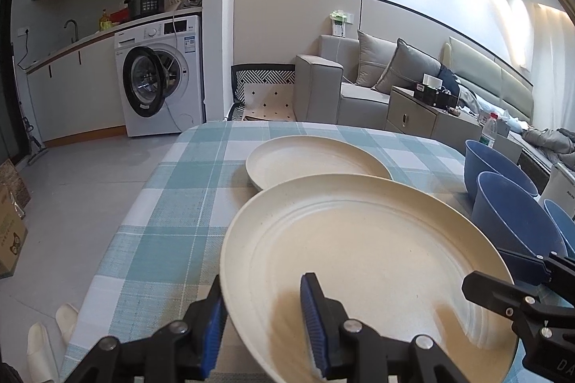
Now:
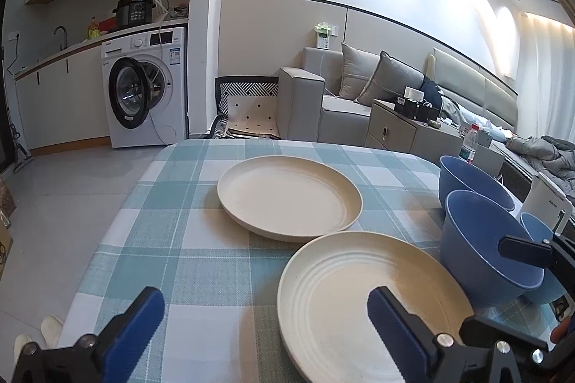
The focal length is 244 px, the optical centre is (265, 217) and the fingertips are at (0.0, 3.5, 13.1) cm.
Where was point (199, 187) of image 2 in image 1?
[224, 167]
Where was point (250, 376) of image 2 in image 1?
[288, 361]
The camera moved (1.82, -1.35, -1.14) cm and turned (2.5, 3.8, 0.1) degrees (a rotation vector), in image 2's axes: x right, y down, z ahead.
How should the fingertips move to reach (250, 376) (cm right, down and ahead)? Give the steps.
Match in image 1: (288, 361)
Lens distortion: too large to triangulate
Estimated depth ~ 15.7 cm
Right of the camera ~ -1.1 cm
Down from the camera ~ 12.2 cm
Offset = (right, down, depth) - fingertips = (-1.1, 12.2, 15.7) - (0.0, 3.5, 13.1) = (-1.1, 8.7, 2.6) cm
Would closing now pinch that exact spot? no
